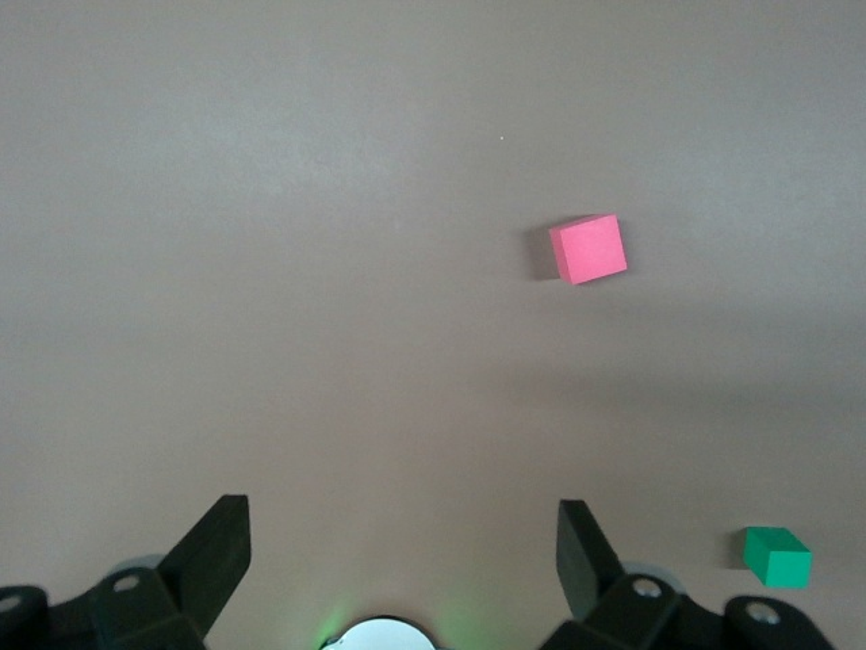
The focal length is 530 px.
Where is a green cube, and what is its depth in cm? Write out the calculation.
Pixel: (776, 557)
Edges: (777, 527), (777, 588)
Apparent size = 588 − 527 = 61 px
Real size ≈ 7.2 cm
Depth = focal length × real size ÷ apparent size = 530 × 7.2 ÷ 61 = 62.6 cm
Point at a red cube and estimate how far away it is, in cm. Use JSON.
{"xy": [589, 249], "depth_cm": 54.7}
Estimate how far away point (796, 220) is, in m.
0.588
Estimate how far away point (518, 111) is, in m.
0.574
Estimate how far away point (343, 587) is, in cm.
71.1
